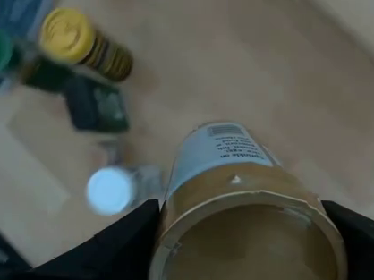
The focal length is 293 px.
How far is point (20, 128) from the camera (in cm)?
40.5
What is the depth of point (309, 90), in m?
0.36
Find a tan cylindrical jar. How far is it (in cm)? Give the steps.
Location: (234, 227)
Endpoints: (161, 221), (332, 221)
Apparent span = 332 - 161 = 171 px
True span ≈ 4.8 cm
Distance = focal length · true span / apparent span = 293 · 4.8 / 171 = 8.2 cm
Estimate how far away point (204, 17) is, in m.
0.37
